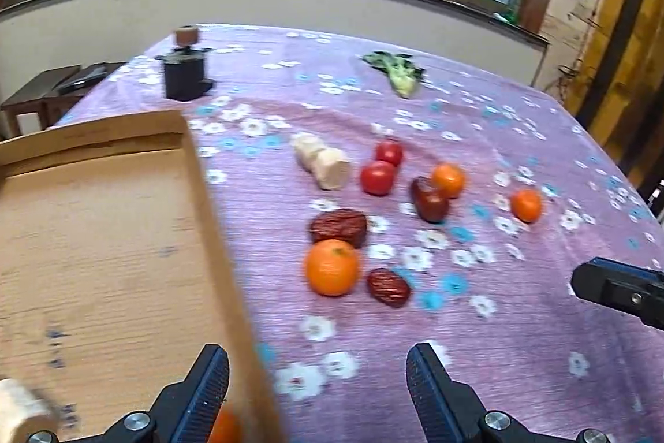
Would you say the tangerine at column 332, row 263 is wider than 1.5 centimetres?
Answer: Yes
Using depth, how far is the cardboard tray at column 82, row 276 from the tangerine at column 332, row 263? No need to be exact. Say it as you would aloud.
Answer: Sixteen centimetres
